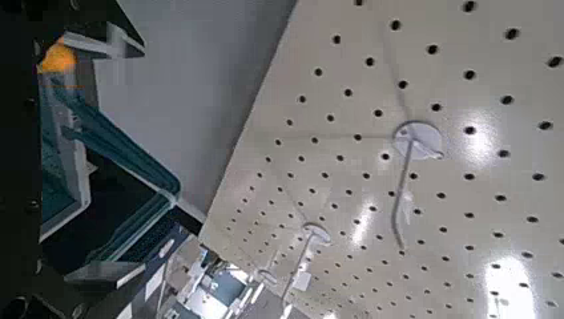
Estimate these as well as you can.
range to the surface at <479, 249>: 25.9 cm.
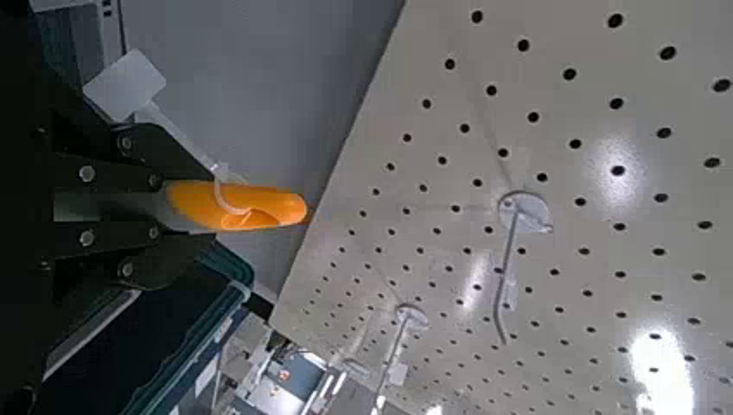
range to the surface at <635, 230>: 23.2 cm.
